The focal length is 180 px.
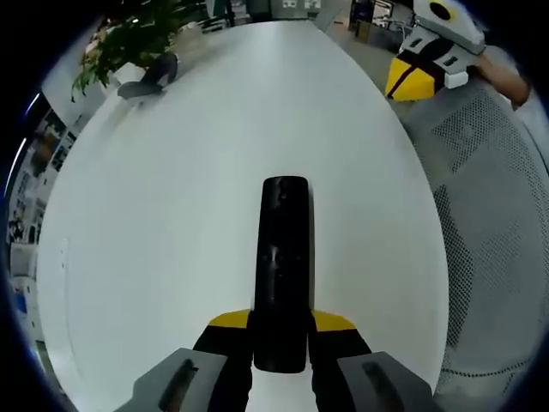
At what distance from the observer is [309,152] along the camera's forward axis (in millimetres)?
176

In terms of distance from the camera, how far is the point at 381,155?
0.173 metres

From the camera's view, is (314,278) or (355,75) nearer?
(314,278)

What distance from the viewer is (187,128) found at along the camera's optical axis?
0.663 ft

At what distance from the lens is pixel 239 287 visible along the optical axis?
13.5 cm

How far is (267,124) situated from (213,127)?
71 millimetres

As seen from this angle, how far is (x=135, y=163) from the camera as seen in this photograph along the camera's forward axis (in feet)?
0.624

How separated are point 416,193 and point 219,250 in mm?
206

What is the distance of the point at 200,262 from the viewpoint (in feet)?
0.468

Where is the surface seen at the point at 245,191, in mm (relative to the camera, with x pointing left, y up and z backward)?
(35, 27, -163)

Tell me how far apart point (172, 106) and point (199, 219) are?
251 millimetres

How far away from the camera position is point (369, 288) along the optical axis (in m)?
0.130

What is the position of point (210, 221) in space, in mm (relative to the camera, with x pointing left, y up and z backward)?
(66, 0, -155)

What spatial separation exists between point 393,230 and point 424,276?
0.058 meters

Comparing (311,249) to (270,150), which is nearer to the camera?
(311,249)

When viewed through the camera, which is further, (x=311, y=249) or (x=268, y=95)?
(x=268, y=95)

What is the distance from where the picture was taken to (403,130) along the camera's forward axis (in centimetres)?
18.9

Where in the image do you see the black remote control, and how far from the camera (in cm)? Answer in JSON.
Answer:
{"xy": [283, 266], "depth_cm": 11.5}
